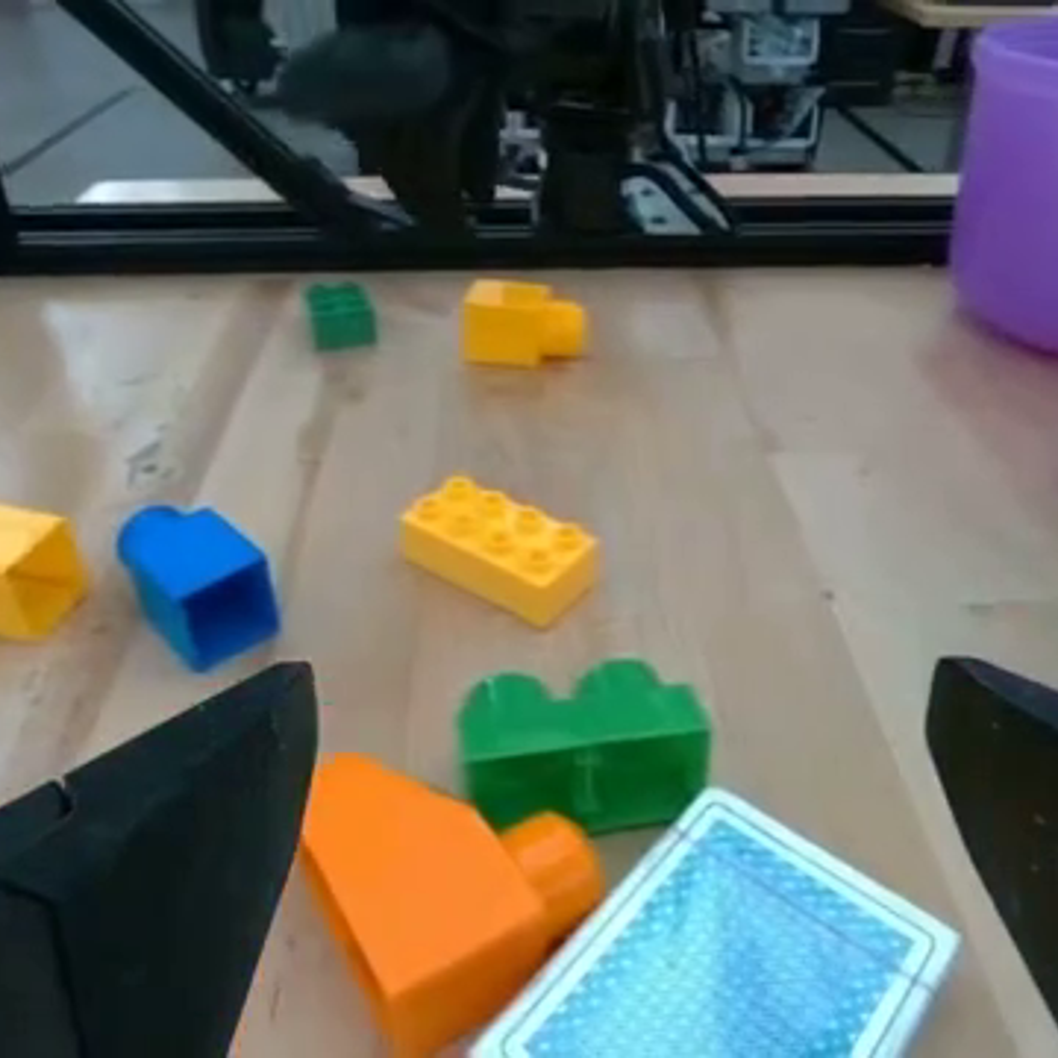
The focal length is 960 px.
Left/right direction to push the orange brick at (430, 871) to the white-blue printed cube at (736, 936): right.
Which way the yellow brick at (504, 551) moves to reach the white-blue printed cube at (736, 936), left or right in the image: right.
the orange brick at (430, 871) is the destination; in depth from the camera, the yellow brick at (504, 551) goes closer
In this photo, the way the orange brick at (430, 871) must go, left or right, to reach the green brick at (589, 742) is right.
